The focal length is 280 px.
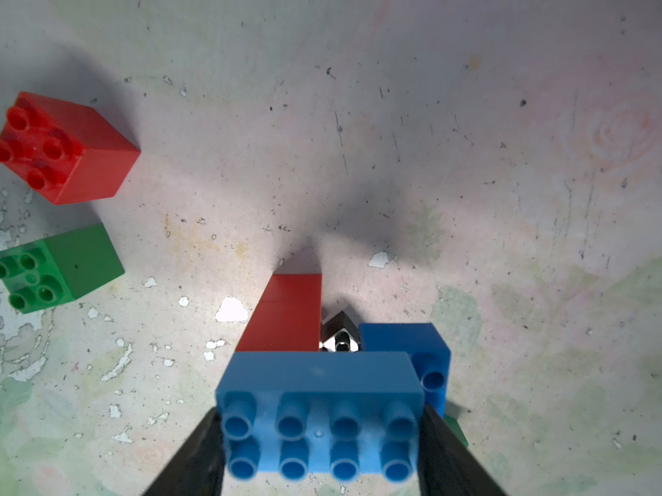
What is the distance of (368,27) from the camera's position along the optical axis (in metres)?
0.147

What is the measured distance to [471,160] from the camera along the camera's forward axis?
16.4cm

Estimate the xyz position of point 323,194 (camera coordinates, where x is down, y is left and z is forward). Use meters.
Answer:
(-0.029, 0.005, 0.166)

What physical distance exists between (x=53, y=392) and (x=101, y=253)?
0.126 m

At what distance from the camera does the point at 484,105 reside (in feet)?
0.516

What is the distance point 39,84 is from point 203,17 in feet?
0.328

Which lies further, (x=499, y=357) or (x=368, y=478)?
(x=368, y=478)

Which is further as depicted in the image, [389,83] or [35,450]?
[35,450]

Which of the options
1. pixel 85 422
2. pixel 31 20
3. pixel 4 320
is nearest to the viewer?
pixel 31 20

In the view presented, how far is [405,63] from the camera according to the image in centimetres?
15.1

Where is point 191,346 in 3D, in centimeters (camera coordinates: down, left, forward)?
(6.5, 9.8, 18.8)

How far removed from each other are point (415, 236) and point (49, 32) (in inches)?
8.90

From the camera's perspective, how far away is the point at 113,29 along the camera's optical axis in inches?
5.61

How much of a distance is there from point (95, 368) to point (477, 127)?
0.952 ft

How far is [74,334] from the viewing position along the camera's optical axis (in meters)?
0.183

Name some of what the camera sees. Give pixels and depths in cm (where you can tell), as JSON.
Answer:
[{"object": "red column", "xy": [287, 317]}, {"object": "light-blue long brick", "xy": [316, 387], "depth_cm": 7.5}, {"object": "dark-blue brick", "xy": [406, 343]}]

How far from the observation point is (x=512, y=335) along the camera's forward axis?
19.2 cm

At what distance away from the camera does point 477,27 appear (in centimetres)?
14.9
